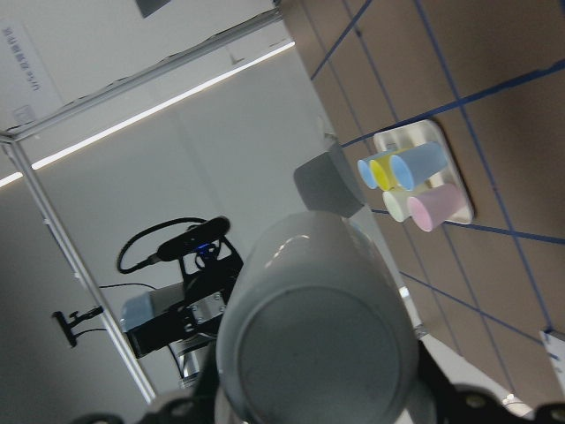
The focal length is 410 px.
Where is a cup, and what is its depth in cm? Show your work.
Position in the image: (434, 205)
Opposite edges: (413, 218), (456, 188)
Apparent span = sqrt((456 - 413)^2 + (218 - 188)^2) = 52 px
Real span ≈ 9.8 cm
Distance from the camera = focal length * real span / apparent span = 410 * 9.8 / 52 = 77.3 cm
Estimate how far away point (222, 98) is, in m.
2.387
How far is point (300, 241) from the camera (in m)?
0.156
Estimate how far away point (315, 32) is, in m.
1.085
